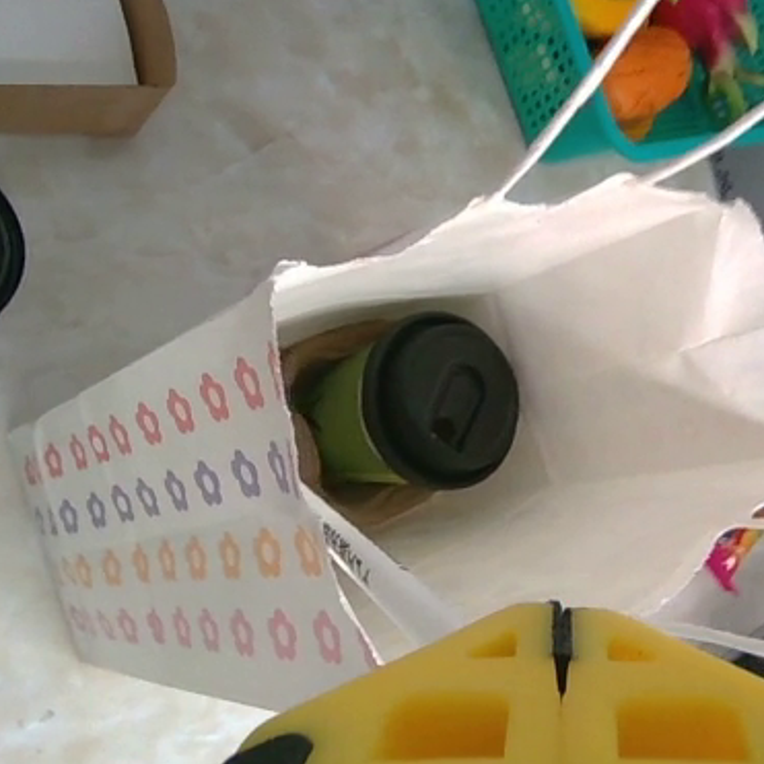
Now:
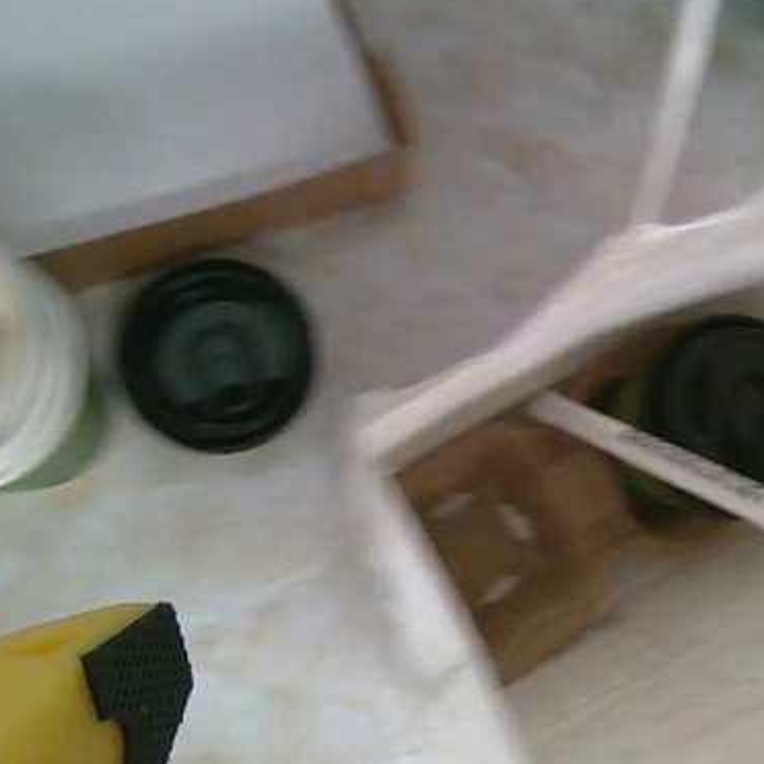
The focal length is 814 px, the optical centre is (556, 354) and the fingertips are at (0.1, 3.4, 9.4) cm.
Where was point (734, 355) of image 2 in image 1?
[456, 346]
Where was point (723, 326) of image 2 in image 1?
[450, 322]
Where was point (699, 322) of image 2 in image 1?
[422, 316]
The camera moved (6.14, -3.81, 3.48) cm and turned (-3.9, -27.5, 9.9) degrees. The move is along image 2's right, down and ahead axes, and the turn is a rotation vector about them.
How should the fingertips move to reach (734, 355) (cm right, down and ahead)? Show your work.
In image 1: (456, 346)
Lens distortion: small
With the camera's turn undone = (456, 346) rotated by (3.9, 27.5, -9.9) degrees = (854, 270)
Parallax in x = 854 - 734 = 120 px
Pixels from centre = 854 - 556 = 298 px
Depth = (focal length × move right - pixels from centre × move ahead) / parallax = (814 × 6.14 - 298 × 3.48) / 120 = (4997.96 - 1037.04) / 120 = 3960.92 / 120 = 33.0 cm
Right of the camera = (x - centre x) × depth / focal length = (734 - 556) × 33.0 / 814 = 7.2 cm
Down from the camera = (y - centre y) × depth / focal length = (355 - 354) × 33.0 / 814 = 0.0 cm
From the fingertips = (right, down, depth) - fingertips = (7.2, 0.0, 33.0) - (0.1, 3.4, 9.4) = (7.1, -3.4, 23.6) cm
Between the fingers? no
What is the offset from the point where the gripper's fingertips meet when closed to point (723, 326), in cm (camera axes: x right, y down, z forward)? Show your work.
In image 1: (450, 322)
Lens distortion: small
With the camera's turn undone = (450, 322) rotated by (3.9, 27.5, -9.9) degrees = (843, 246)
Parallax in x = 843 - 723 = 120 px
Pixels from centre = 843 - 556 = 287 px
Depth = (focal length × move right - pixels from centre × move ahead) / parallax = (814 × 6.14 - 287 × 3.48) / 120 = (4997.96 - 998.76) / 120 = 3999.2 / 120 = 33.3 cm
Right of the camera = (x - centre x) × depth / focal length = (723 - 556) × 33.3 / 814 = 6.8 cm
Down from the camera = (y - centre y) × depth / focal length = (326 - 354) × 33.3 / 814 = -1.1 cm
From the fingertips = (right, down, depth) - fingertips = (6.8, -1.1, 33.3) - (0.1, 3.4, 9.4) = (6.7, -4.5, 23.9) cm
Between the fingers? no
